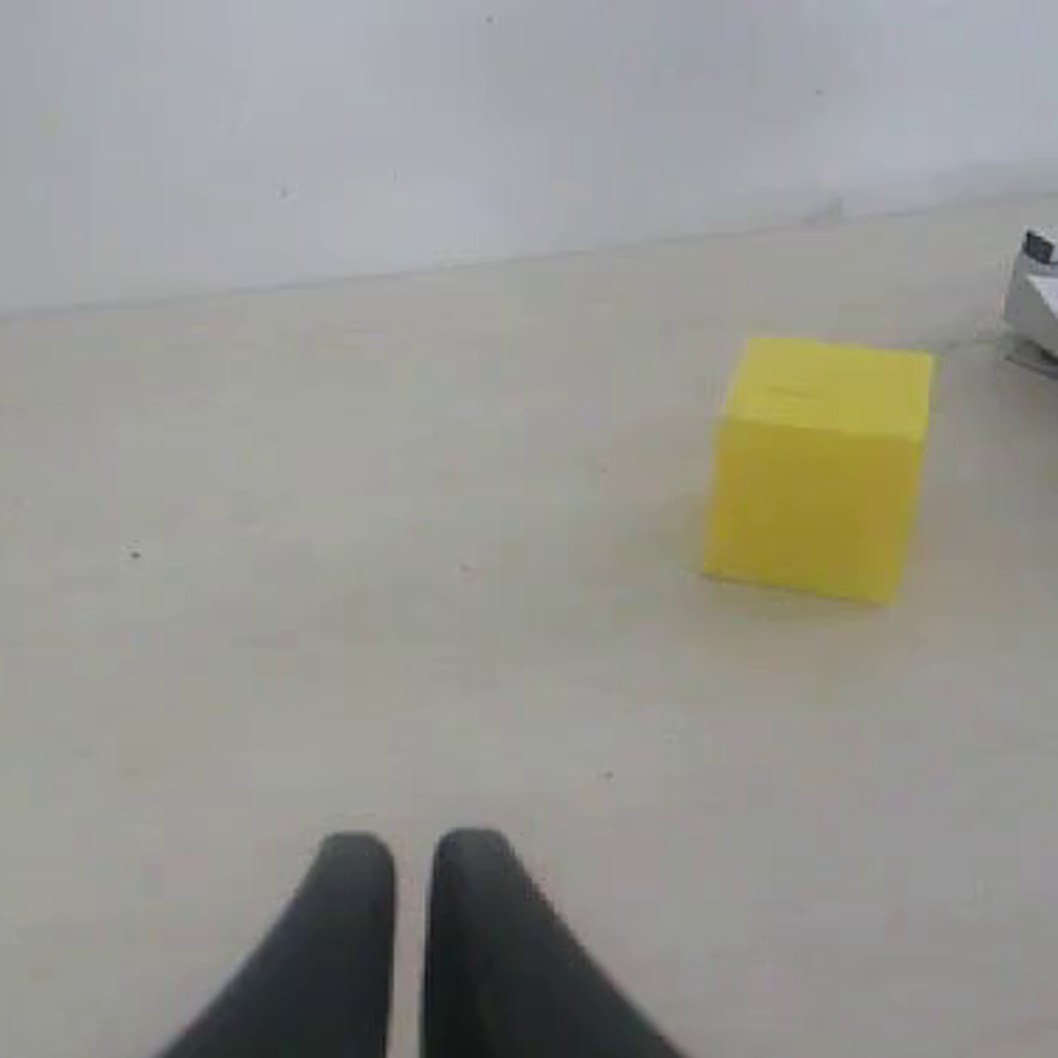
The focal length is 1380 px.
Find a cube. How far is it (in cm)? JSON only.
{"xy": [820, 465], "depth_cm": 41.2}
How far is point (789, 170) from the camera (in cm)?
70.2
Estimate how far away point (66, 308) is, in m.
0.655
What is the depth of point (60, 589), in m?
0.458
